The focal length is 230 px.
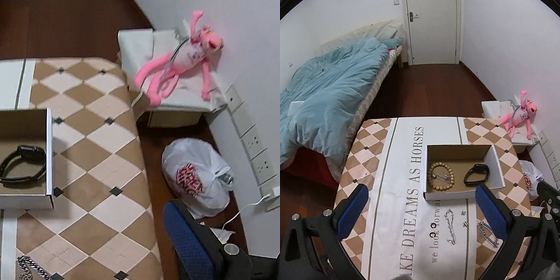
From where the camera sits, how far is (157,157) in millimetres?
891

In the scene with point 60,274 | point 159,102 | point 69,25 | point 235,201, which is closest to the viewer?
point 60,274

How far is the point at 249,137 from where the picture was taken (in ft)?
2.397

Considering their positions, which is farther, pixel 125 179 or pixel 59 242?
pixel 125 179

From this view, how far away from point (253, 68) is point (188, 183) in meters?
0.429

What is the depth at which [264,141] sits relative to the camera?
66.6 cm

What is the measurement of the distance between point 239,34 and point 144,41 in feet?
1.383

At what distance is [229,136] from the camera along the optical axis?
32.68 inches

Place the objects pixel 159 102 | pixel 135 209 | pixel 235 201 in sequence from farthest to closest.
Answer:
pixel 235 201 > pixel 159 102 > pixel 135 209

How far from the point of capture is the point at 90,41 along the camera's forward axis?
3.927 feet

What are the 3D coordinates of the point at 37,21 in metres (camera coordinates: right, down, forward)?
(-0.611, -0.773, 1.207)

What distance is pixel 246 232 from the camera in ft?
2.401

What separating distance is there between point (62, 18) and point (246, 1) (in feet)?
3.731

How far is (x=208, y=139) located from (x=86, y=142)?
0.712 metres

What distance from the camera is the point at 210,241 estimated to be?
0.079 metres

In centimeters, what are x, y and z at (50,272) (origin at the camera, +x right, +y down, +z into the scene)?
(-10.3, 17.2, 23.9)

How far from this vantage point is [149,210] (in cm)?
32.4

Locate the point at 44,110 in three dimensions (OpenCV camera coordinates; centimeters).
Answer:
(-12.4, -3.9, 27.9)

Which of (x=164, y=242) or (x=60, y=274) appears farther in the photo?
(x=164, y=242)

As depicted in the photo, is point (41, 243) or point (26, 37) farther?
point (26, 37)

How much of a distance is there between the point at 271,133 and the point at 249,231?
0.347 m

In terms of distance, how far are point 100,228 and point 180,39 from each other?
87.1 centimetres

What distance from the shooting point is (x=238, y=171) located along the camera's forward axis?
792 mm
